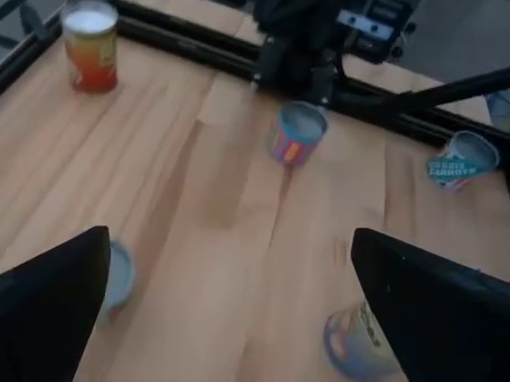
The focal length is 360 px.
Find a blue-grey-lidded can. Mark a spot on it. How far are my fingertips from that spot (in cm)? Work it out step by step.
Where the fingertips would meet: pixel (239, 247), depth ≈ 11.0 cm
Blue-grey-lidded can: pixel (468, 158), depth ≈ 49.3 cm
Forward = object depth − fingertip depth = 49.3 − 11.0 = 38.3 cm
Right of the fingertips ≈ 35.1 cm
Down from the fingertips ≈ -5.5 cm
Straight-line distance = √(forward² + right² + down²) = √(38.3² + 35.1² + (-5.5)²) = 52.2 cm
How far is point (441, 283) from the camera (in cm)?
7.3
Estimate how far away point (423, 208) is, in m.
0.493
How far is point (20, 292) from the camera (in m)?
0.065
